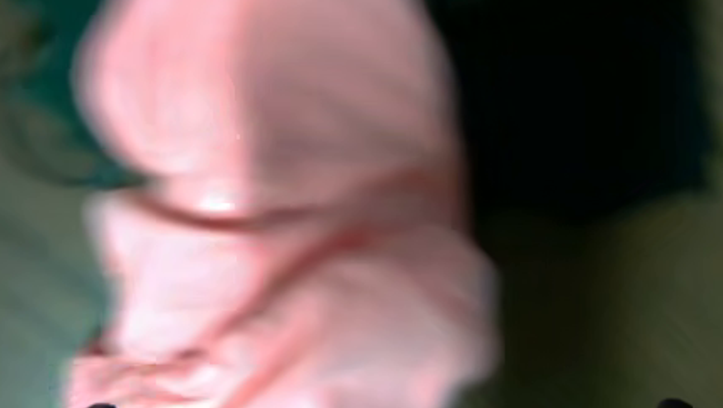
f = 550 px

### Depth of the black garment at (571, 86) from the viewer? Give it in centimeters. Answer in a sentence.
The black garment at (571, 86) sits 24.0 cm from the camera.

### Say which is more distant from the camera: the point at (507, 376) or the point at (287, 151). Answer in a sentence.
Of the point at (507, 376) and the point at (287, 151), the one farther from the camera is the point at (507, 376).

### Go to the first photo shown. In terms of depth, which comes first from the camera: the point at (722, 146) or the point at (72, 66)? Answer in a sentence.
Of the point at (722, 146) and the point at (72, 66), the lower depth value goes to the point at (72, 66).

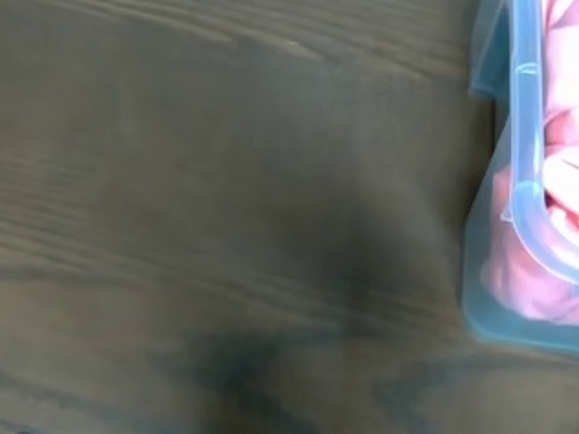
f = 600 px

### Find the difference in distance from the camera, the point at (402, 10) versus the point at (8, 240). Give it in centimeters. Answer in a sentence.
Seen from the camera, the point at (402, 10) lies further off than the point at (8, 240) by about 9.8 cm.

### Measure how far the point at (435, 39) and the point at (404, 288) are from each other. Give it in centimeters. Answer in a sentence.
The real-world distance between the point at (435, 39) and the point at (404, 288) is approximately 19.3 cm.

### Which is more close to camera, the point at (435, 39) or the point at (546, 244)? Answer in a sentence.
In the depth comparison of the point at (435, 39) and the point at (546, 244), the closer one is the point at (546, 244).

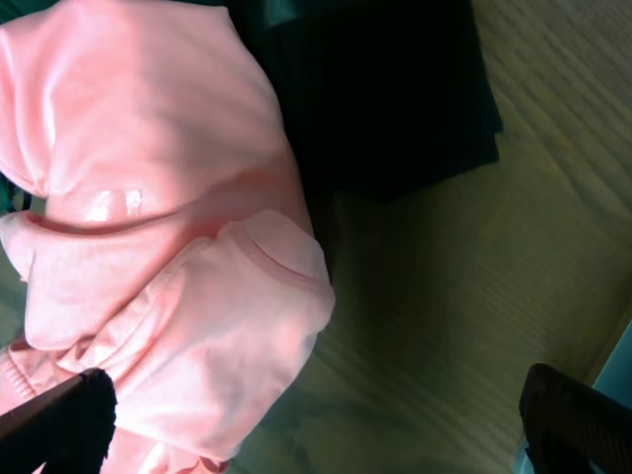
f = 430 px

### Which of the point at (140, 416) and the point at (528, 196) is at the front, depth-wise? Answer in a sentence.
Between the point at (140, 416) and the point at (528, 196), the one that comes first in depth is the point at (140, 416).

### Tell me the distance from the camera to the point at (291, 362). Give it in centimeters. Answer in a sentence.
From where the picture was taken, the point at (291, 362) is about 21.6 cm away.

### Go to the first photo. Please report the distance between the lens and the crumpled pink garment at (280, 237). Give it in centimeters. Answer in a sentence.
The distance from the camera to the crumpled pink garment at (280, 237) is 18.1 cm.

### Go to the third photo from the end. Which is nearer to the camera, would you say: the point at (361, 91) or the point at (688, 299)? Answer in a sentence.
Comparing how far the point at (361, 91) and the point at (688, 299) are from the camera, the nearer is the point at (361, 91).

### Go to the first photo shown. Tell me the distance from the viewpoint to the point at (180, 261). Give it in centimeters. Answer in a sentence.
The camera sees the point at (180, 261) at a depth of 17.9 cm.

